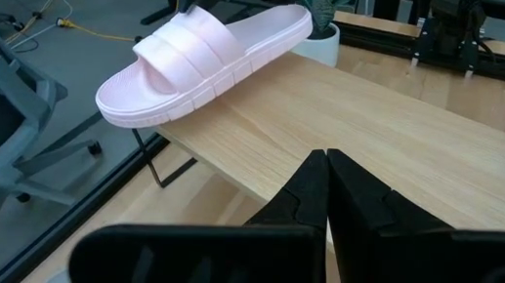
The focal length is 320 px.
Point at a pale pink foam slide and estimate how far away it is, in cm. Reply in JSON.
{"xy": [200, 54], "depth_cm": 29.8}
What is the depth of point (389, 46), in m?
0.727
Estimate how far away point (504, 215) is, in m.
0.244
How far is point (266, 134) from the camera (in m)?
0.312
